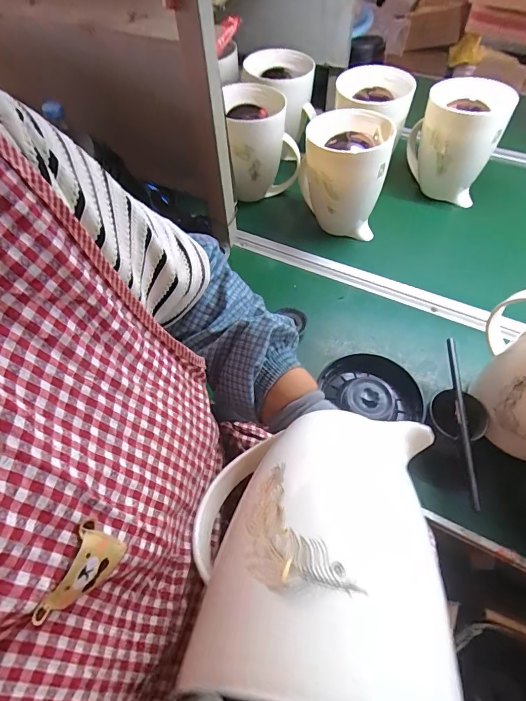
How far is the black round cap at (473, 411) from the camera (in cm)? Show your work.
Edges: (428, 416), (488, 416)
Real span ≈ 7.9 cm
Span in pixels = 488 - 428 = 60 px
Focal length ≈ 390 px
Depth = focal length × real span / span in pixels = 390 × 7.9 / 60 = 51.4 cm
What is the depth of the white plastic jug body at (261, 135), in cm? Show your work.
Edges: (253, 82), (267, 198)
Real span ≈ 22.7 cm
Span in pixels = √((267 - 253)² + (198 - 82)²) = 117 px
Depth = focal length × real span / span in pixels = 390 × 22.7 / 117 = 75.7 cm
